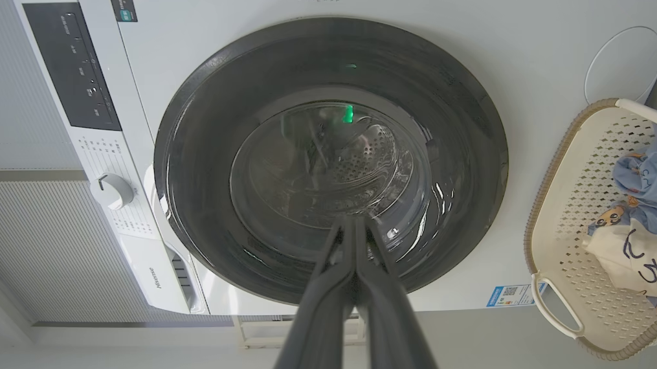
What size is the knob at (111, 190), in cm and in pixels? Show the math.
Real size ≈ 5.1 cm
Edges: (100, 176), (123, 206)
Apparent size = √((123 − 100)² + (206 − 176)²) = 38 px
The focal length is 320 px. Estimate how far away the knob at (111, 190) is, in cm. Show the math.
Distance = focal length × real size ÷ apparent size = 320 × 5.1 ÷ 38 = 42.9 cm
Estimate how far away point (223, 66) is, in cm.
33.2
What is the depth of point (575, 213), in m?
0.48
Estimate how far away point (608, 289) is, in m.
0.44
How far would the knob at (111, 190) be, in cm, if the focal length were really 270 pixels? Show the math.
Distance = focal length × real size ÷ apparent size = 270 × 5.1 ÷ 38 = 36.2 cm
